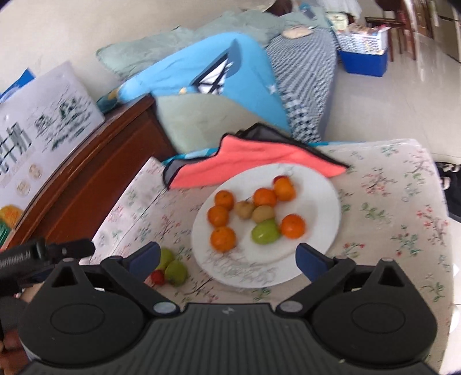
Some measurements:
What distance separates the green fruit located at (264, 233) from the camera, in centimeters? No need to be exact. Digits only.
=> 25
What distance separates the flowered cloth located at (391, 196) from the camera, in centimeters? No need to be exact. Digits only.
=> 23
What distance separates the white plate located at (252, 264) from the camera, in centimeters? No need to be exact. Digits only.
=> 24
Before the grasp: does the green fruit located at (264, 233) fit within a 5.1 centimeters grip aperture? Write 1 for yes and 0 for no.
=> 1
